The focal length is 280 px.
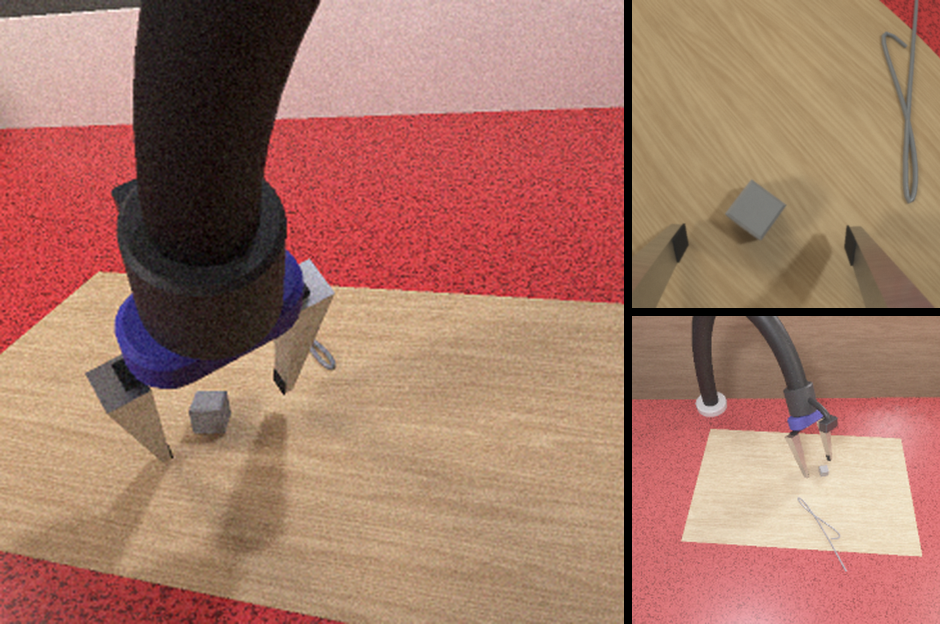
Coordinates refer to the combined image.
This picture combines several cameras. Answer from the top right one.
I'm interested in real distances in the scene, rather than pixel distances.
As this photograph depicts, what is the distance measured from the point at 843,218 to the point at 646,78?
0.15 metres

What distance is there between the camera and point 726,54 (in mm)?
179

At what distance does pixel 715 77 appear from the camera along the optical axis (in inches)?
6.78

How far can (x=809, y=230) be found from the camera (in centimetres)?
15.4

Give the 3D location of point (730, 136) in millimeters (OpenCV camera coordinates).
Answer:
(-32, -10, 163)

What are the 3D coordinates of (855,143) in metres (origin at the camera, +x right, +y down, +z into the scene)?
(0.044, -0.007, 0.174)

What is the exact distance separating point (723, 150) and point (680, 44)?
8.4 cm

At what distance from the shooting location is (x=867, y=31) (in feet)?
0.68

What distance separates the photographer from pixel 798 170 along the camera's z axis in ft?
0.54

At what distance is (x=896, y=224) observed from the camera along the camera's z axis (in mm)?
163

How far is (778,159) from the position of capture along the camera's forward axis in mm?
163

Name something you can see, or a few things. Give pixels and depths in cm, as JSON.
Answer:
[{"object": "cube", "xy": [755, 210], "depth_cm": 13.2}]

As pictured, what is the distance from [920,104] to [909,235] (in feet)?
0.32

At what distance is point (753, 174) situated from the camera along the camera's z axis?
15.8 cm
